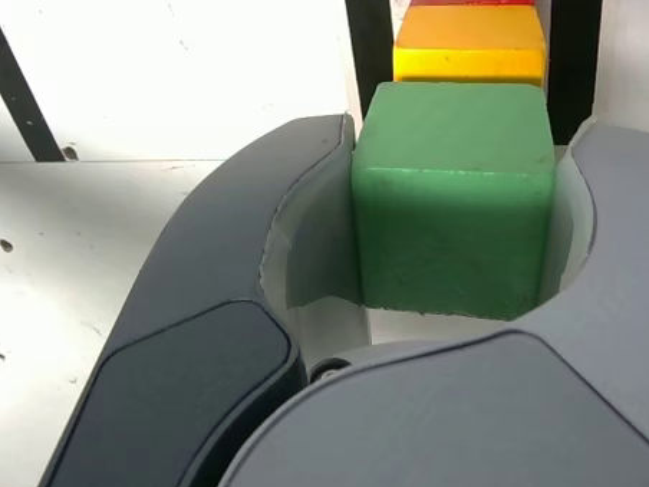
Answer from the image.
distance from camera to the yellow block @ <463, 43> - 150 millimetres
